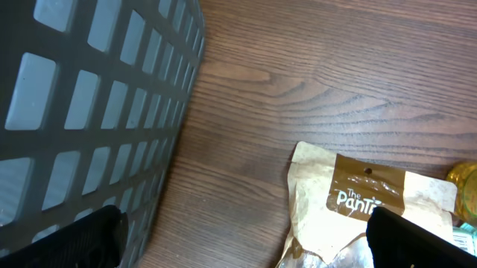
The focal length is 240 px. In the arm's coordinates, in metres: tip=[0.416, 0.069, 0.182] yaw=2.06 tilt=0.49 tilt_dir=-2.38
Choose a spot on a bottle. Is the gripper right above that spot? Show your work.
Bottle: at (463, 174)
Going straight down, the gripper lands at: (261, 166)
Gap right in the picture ≈ 0.195 m
Gap up in the picture ≈ -0.001 m
Picture right, in the arm's axes = (cos(yaw), sin(yaw)) = (cos(2.06), sin(2.06)) = (-0.470, 0.883)
Picture up, in the arm's axes = (-sin(yaw), cos(yaw)) = (-0.883, -0.470)
Move = gap right × picture right + gap up × picture up = 0.195 × (-0.470, 0.883) + (-0.001) × (-0.883, -0.470) = (-0.091, 0.173) m
New position = tip + move = (0.416, 0.069) + (-0.091, 0.173) = (0.325, 0.242) m
Distance to move = √((-0.091)² + 0.173²) = 0.195 m
Lined up (within 0.02 m)? 0.195 ≥ 0.02, so no
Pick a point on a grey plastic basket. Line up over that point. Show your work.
Grey plastic basket: at (101, 56)
Going straight down, the gripper lands at: (261, 166)
Gap right in the picture ≈ -0.067 m
Gap up in the picture ≈ 0.072 m
Picture right, in the arm's axes = (cos(yaw), sin(yaw)) = (cos(2.06), sin(2.06)) = (-0.470, 0.883)
Picture up, in the arm's axes = (-sin(yaw), cos(yaw)) = (-0.883, -0.470)
Move = gap right × picture right + gap up × picture up = -0.067 × (-0.470, 0.883) + 0.072 × (-0.883, -0.470) = (-0.032, -0.093) m
New position = tip + move = (0.416, 0.069) + (-0.032, -0.093) = (0.384, -0.024) m
Distance to move = √((-0.032)² + (-0.093)²) = 0.098 m
Lined up before moving (within 0.02 m)? 0.098 ≥ 0.02, so no
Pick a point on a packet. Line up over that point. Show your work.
Packet: at (340, 186)
Going straight down, the gripper lands at: (261, 166)
Gap right in the picture ≈ 0.080 m
Gap up in the picture ≈ -0.014 m
Picture right, in the arm's axes = (cos(yaw), sin(yaw)) = (cos(2.06), sin(2.06)) = (-0.470, 0.883)
Picture up, in the arm's axes = (-sin(yaw), cos(yaw)) = (-0.883, -0.470)
Move = gap right × picture right + gap up × picture up = 0.080 × (-0.470, 0.883) + (-0.014) × (-0.883, -0.470) = (-0.025, 0.077) m
New position = tip + move = (0.416, 0.069) + (-0.025, 0.077) = (0.391, 0.146) m
Distance to move = √((-0.025)² + 0.077²) = 0.081 m
Lined up before moving (within 0.02 m)? 0.081 ≥ 0.02, so no
